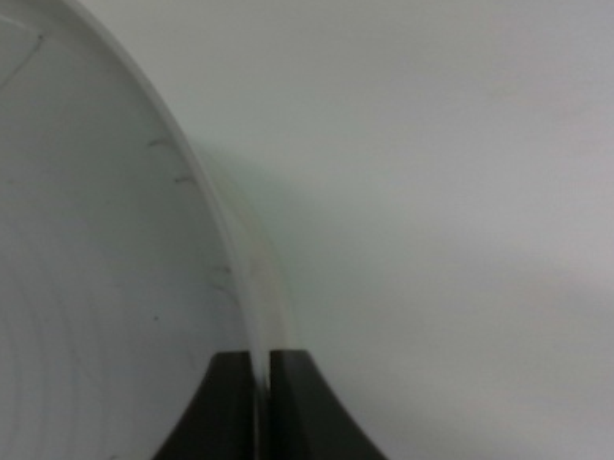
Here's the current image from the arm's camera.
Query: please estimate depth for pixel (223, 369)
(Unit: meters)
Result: 0.106
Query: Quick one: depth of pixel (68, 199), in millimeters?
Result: 135
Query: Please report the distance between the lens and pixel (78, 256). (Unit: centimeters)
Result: 13.5
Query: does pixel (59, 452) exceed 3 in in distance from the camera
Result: Yes.
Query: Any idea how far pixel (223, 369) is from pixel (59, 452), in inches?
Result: 2.1
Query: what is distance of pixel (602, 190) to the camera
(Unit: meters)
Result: 0.216
